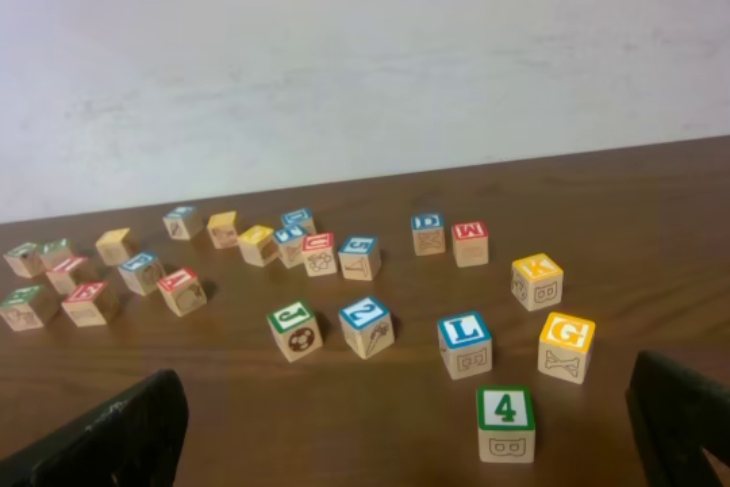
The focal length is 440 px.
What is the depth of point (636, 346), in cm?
30.8
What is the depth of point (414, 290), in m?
0.40
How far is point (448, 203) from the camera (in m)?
0.53
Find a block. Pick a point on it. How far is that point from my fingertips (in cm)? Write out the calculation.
Where the fingertips would meet: pixel (395, 402), depth ≈ 9.5 cm
Block: pixel (567, 333), depth ≈ 28.7 cm
Forward = object depth - fingertip depth = 28.7 - 9.5 = 19.2 cm
Right of the fingertips ≈ 11.3 cm
Down from the fingertips ≈ 2.6 cm
Straight-line distance = √(forward² + right² + down²) = √(19.2² + 11.3² + 2.6²) = 22.4 cm
